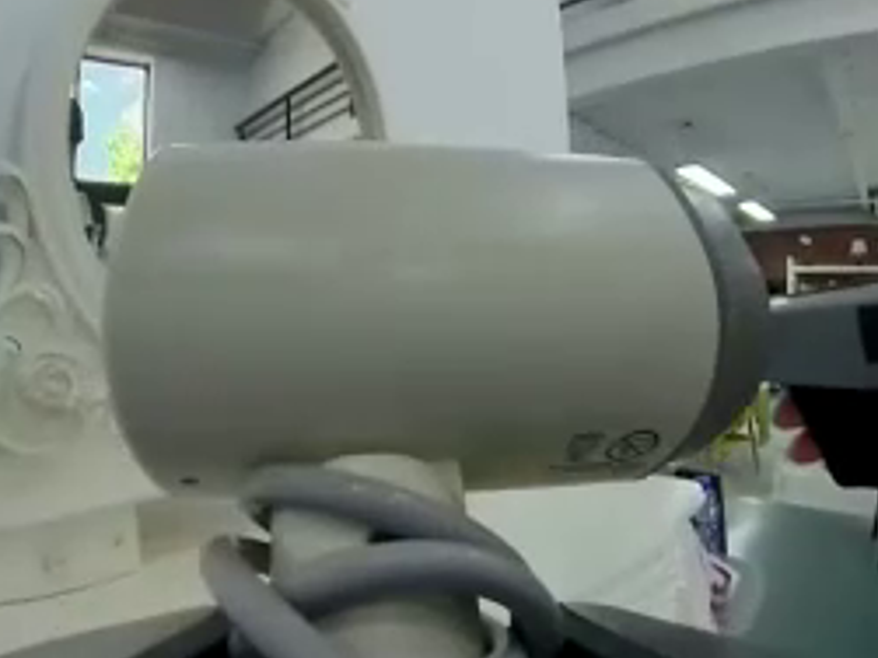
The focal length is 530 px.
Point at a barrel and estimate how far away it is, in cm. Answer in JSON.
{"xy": [432, 316], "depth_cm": 7.5}
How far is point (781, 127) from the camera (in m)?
3.483
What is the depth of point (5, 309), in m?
0.479
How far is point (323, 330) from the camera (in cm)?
7.3
